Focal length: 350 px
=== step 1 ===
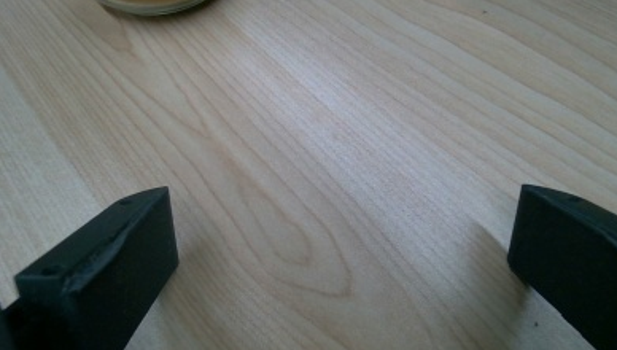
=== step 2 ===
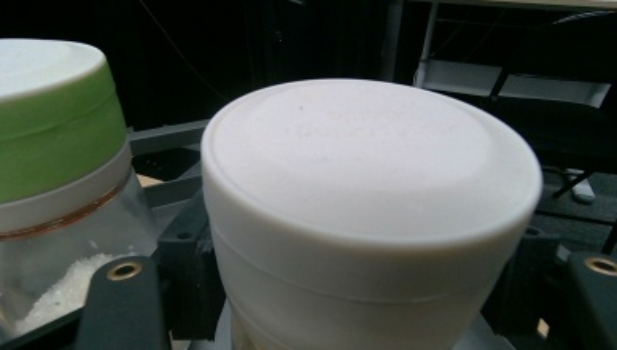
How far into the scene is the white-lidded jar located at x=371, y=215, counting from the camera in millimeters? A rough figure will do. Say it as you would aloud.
Forty-five millimetres.
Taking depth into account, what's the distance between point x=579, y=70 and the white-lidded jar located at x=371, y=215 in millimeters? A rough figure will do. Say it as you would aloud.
One thousand one hundred sixty-six millimetres.
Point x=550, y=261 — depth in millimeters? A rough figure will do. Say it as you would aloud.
Seventy millimetres.
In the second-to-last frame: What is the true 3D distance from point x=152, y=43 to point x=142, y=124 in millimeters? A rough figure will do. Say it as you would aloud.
Thirty-three millimetres.
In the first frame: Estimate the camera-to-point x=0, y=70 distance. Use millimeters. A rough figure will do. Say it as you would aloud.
One hundred thirteen millimetres.
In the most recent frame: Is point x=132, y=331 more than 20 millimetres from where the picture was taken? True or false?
True.
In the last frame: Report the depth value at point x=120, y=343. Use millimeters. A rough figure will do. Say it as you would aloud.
Forty-nine millimetres.
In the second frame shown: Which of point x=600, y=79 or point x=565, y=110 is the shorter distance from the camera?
Point x=600, y=79.
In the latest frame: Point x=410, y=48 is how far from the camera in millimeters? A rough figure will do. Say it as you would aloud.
One thousand eight hundred twenty millimetres.
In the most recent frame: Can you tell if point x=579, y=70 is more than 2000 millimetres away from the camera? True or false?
False.
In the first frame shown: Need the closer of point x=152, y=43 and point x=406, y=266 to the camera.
Point x=406, y=266.
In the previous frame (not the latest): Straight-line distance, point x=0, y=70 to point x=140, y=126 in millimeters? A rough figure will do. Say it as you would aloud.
Fifty-six millimetres.
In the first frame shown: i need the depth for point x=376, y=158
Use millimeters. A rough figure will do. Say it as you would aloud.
Ninety-six millimetres.
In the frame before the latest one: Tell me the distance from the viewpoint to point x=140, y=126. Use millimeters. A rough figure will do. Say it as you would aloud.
One hundred two millimetres.
